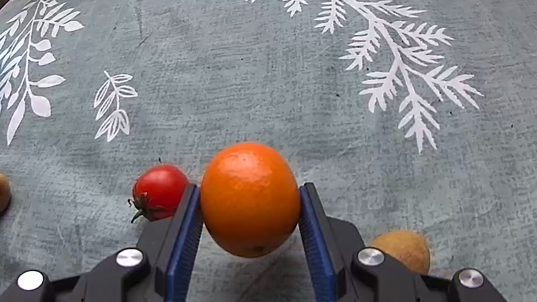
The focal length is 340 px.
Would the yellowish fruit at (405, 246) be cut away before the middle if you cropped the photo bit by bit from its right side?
Yes
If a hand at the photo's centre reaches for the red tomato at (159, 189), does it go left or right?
Left
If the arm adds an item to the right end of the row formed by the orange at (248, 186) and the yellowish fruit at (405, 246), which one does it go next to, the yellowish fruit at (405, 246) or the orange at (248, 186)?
The yellowish fruit
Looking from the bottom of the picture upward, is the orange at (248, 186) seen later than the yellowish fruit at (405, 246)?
Yes
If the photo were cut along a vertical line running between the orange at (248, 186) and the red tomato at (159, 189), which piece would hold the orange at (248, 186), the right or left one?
Right
